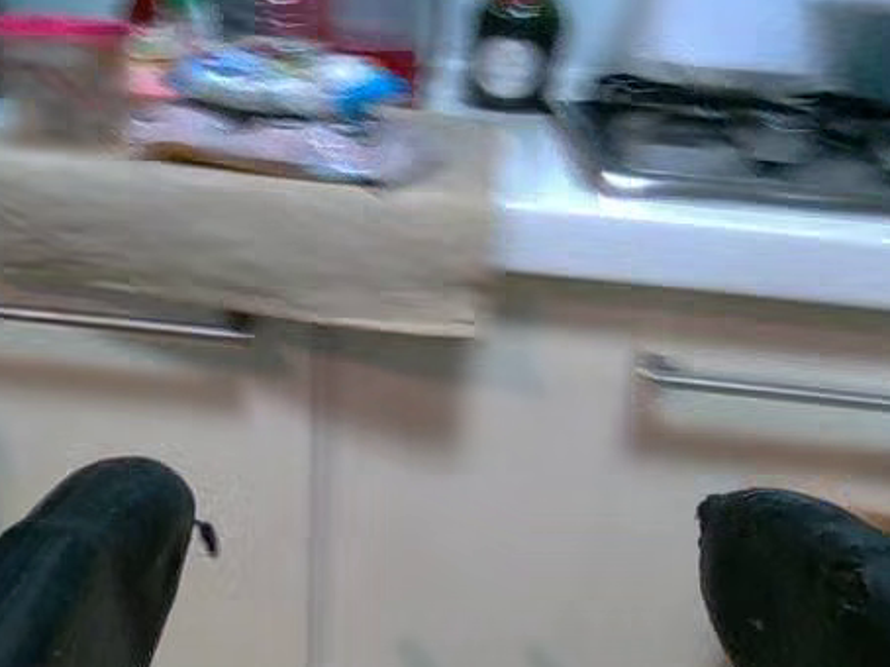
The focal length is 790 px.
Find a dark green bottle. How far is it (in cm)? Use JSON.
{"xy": [522, 22], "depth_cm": 76.6}
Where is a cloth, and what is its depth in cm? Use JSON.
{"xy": [102, 226], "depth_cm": 43.7}
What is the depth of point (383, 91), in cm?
45.5
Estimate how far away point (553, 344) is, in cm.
45.6
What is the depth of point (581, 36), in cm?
83.7
